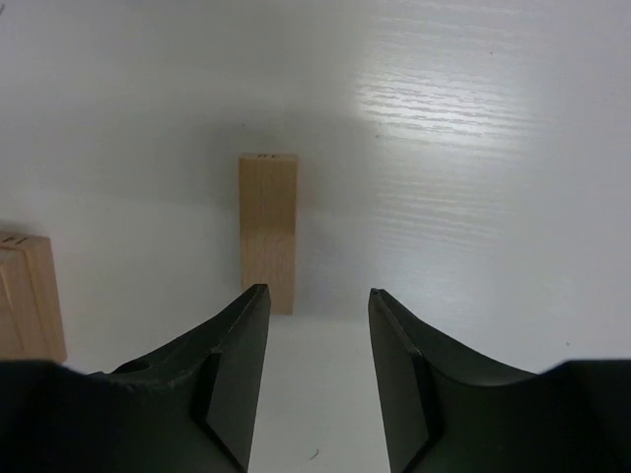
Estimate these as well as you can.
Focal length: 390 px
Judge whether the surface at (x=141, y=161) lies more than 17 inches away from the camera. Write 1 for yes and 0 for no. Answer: 0
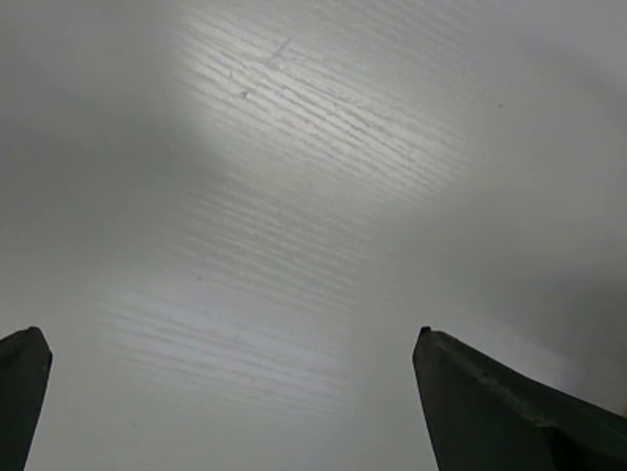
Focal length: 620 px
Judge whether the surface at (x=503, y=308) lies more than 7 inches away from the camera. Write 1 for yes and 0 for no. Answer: 1
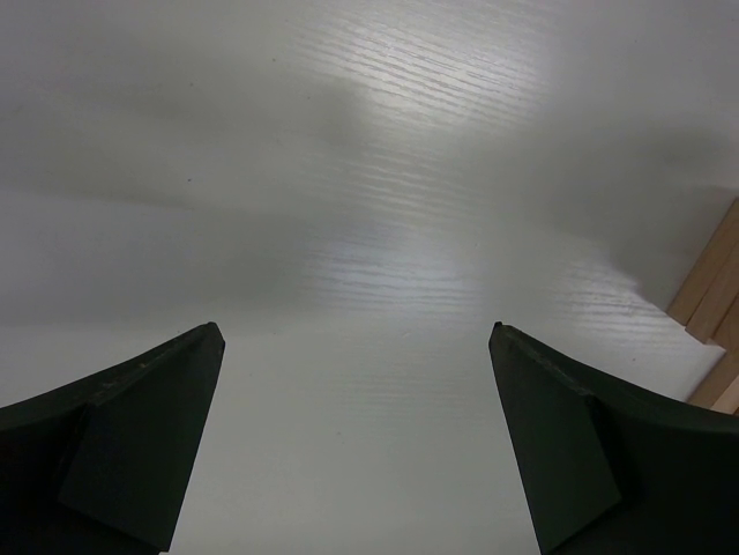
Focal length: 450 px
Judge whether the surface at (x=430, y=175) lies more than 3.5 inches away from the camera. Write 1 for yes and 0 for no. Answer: 1
